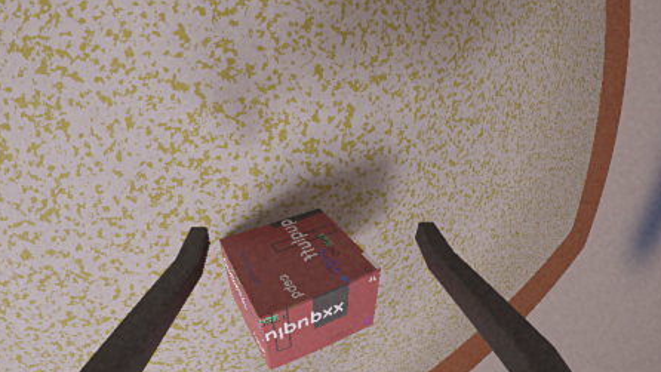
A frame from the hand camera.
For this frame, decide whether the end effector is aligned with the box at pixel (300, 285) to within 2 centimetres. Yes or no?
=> No.
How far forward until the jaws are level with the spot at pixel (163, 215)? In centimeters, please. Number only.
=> 3.4
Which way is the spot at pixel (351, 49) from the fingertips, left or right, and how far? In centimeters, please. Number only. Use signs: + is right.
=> 2.4
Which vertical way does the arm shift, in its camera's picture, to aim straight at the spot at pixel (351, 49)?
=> up
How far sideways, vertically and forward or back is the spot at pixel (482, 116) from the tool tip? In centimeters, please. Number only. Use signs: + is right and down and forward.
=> [14.4, 0.0, 13.3]
